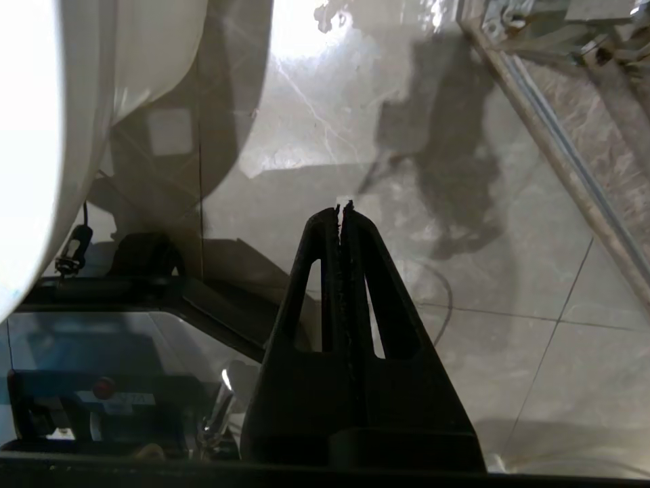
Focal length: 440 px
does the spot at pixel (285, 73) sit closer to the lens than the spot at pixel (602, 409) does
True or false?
True
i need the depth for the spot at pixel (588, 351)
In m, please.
0.714
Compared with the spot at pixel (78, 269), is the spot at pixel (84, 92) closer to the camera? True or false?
True
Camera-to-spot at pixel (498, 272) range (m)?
0.680
